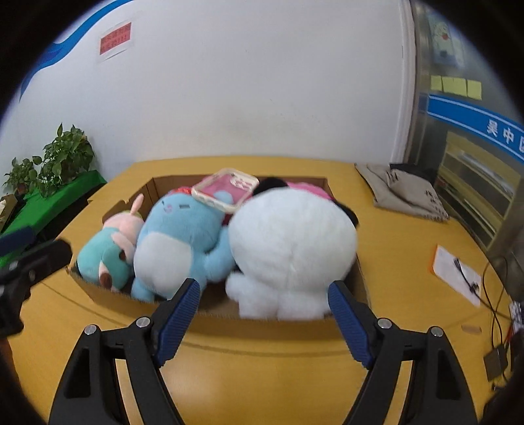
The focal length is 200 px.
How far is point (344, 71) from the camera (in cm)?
62.7
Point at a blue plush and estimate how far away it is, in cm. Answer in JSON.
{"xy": [180, 242], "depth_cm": 24.2}
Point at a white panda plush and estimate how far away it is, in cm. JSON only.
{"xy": [291, 248], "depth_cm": 19.9}
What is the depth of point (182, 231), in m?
0.246
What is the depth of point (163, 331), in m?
0.065
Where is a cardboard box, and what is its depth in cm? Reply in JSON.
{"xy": [216, 309], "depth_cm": 26.7}
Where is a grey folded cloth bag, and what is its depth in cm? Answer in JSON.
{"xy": [403, 193], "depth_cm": 51.8}
